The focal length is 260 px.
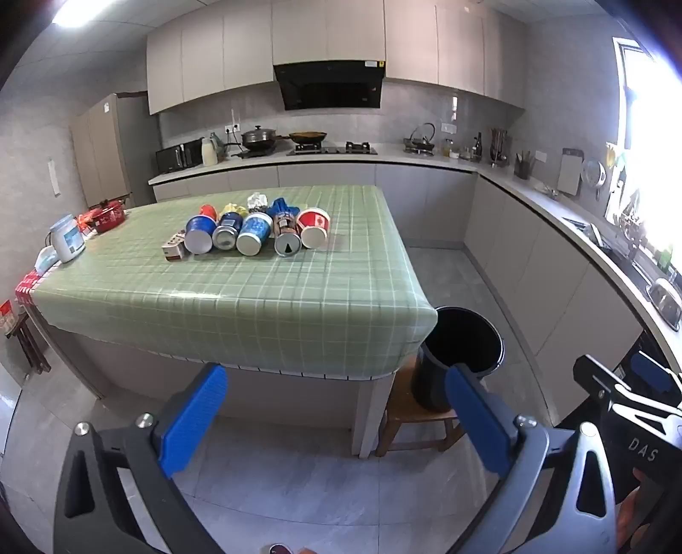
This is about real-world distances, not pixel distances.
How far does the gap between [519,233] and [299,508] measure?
6.096 feet

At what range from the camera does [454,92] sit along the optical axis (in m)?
1.722

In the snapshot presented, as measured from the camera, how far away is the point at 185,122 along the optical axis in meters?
2.000

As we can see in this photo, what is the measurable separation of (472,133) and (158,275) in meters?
2.756

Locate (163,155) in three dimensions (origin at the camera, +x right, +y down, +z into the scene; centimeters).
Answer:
(-164.6, -131.8, 188.1)

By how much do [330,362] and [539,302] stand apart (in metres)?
1.349

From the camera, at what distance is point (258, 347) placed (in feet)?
1.413

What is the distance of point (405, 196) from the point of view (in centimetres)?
194.9

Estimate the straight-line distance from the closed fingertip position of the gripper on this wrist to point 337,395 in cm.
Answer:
81.4

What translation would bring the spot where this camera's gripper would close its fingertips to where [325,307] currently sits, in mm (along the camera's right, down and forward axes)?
(-10, -9, 269)

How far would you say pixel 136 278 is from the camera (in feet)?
1.549

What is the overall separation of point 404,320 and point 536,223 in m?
1.333

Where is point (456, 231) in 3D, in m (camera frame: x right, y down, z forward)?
(1.114, -0.535, 2.102)

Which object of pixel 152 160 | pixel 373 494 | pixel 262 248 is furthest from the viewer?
pixel 152 160

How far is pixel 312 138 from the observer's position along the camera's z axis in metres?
1.924

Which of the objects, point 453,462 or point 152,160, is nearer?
point 453,462

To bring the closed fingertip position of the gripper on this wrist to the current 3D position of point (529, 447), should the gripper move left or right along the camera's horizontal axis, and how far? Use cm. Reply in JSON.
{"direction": "right", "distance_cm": 6.3}

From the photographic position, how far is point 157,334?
0.440 meters

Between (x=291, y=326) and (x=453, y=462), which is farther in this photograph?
(x=453, y=462)

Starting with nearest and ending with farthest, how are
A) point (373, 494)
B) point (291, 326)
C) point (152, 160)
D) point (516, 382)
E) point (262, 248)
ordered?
point (291, 326), point (262, 248), point (373, 494), point (516, 382), point (152, 160)

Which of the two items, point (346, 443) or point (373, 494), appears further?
point (346, 443)

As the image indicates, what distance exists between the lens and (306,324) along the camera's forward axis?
1.320 feet

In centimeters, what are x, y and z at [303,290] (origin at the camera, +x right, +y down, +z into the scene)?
(-4.8, 0.0, 42.4)

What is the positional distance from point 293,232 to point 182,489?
45.98 inches

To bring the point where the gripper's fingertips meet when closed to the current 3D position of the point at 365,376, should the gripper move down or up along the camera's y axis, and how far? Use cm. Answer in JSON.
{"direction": "down", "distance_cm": 13.2}

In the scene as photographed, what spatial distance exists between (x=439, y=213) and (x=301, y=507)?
7.271 feet

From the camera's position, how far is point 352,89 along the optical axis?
5.672 ft
